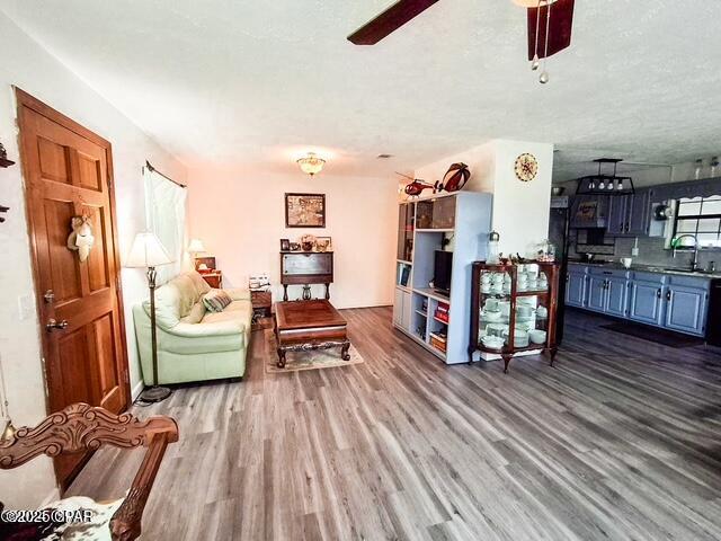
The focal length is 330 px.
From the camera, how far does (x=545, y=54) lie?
4.50 feet

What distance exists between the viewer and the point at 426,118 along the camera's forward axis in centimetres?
291

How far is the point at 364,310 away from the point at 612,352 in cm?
373

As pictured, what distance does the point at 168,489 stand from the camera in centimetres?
189

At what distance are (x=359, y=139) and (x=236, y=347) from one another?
8.13 ft

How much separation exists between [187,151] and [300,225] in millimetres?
2185

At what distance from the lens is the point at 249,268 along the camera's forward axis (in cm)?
586

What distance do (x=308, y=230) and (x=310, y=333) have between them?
283 cm

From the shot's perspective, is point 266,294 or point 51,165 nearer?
point 51,165

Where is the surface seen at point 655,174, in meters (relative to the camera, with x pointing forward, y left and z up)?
(5.33, -4.71, 1.54)

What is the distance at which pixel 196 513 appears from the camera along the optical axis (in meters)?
1.73

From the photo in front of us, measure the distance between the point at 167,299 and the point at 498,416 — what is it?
10.0 feet

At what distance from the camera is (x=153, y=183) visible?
3.45m

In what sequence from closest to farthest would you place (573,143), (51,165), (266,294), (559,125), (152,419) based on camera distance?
1. (152,419)
2. (51,165)
3. (559,125)
4. (573,143)
5. (266,294)

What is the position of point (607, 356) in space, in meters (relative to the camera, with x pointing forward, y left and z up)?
(3.98, -2.95, -1.03)

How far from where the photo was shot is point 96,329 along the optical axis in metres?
2.35

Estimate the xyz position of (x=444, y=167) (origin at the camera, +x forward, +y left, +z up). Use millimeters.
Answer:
(4512, -1134, 1393)

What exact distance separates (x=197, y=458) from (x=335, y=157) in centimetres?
365

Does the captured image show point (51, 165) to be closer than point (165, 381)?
Yes

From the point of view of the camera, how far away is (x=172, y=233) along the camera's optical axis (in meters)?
4.13

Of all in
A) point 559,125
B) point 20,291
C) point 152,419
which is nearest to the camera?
point 152,419

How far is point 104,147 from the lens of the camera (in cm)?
248

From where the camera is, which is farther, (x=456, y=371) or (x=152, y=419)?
(x=456, y=371)
